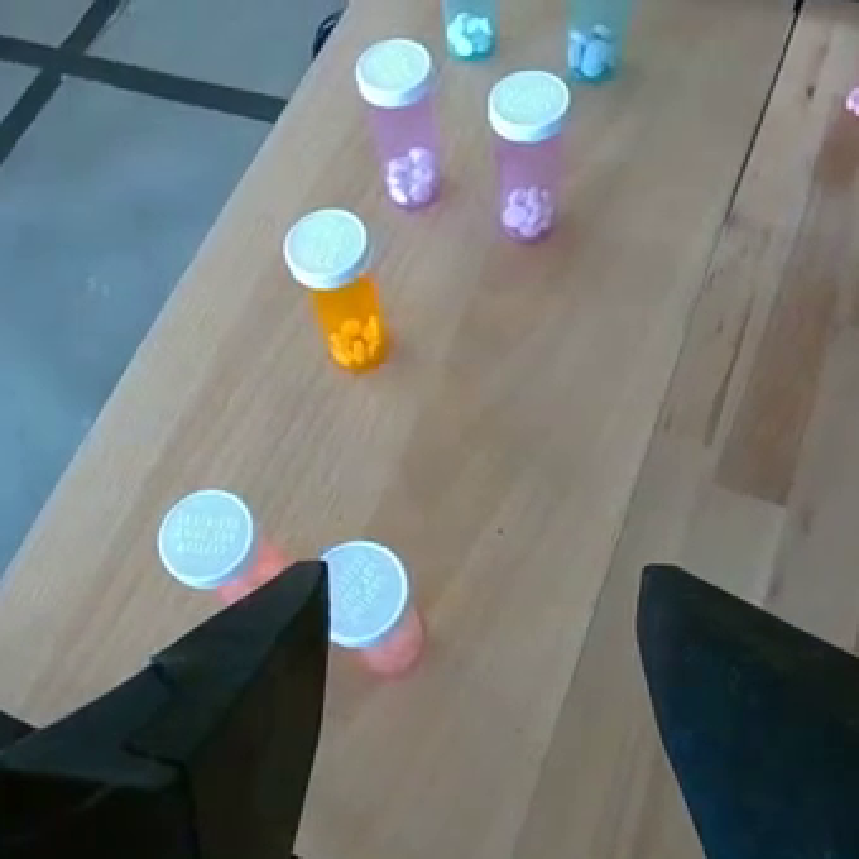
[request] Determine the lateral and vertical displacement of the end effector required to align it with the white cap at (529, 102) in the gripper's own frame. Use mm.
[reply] 23 millimeters right, then 75 millimeters up.
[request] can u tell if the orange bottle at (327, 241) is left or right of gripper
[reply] Left.
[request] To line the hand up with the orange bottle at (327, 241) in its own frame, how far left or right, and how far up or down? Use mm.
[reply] 41 millimeters left, then 33 millimeters up.
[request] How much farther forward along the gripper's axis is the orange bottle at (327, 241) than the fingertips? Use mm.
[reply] 164 millimeters.
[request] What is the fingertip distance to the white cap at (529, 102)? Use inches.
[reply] 8.2 inches.
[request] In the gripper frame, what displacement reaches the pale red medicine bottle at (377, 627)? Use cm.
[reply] 2.2 centimeters left, then 5.2 centimeters down, then 8.0 centimeters forward.
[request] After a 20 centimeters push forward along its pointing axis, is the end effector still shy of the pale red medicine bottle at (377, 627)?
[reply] No.
